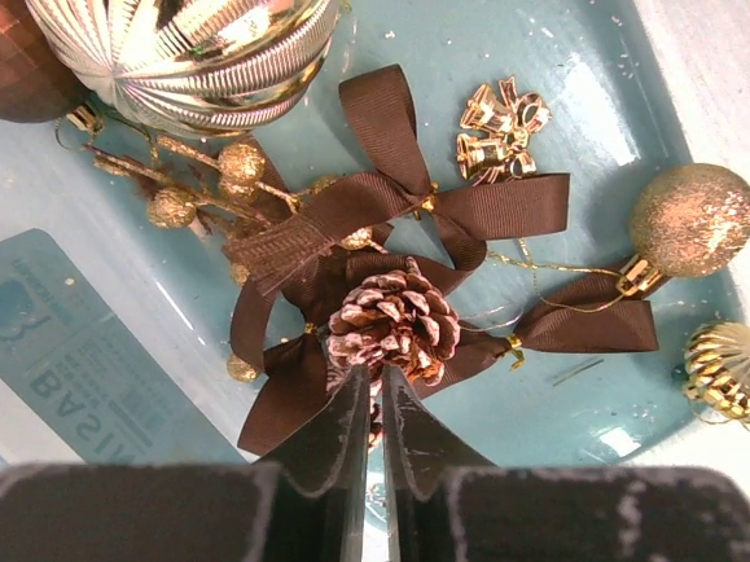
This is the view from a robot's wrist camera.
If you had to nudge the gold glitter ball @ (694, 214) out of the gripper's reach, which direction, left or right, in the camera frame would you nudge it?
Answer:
Right
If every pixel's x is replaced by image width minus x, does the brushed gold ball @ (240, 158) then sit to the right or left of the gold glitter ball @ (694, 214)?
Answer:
Right
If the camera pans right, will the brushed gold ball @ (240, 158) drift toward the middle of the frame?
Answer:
No
